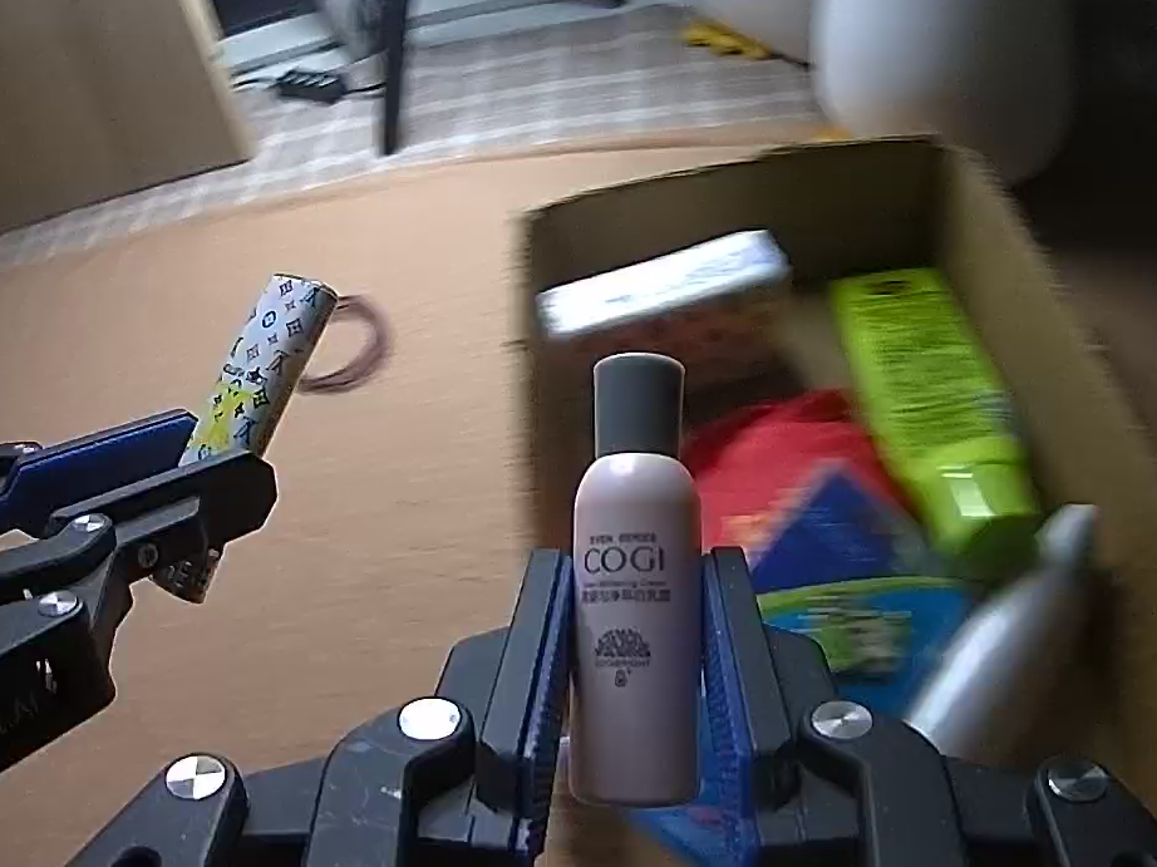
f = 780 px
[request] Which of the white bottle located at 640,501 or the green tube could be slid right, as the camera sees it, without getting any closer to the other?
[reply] the green tube
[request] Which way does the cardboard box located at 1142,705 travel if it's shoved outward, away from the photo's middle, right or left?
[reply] right
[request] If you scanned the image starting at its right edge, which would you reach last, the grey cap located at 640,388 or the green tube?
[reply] the grey cap
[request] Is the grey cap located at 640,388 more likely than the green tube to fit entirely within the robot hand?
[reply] yes
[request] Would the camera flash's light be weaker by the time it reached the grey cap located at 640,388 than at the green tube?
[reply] no
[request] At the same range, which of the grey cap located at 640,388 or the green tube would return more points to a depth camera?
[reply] the green tube
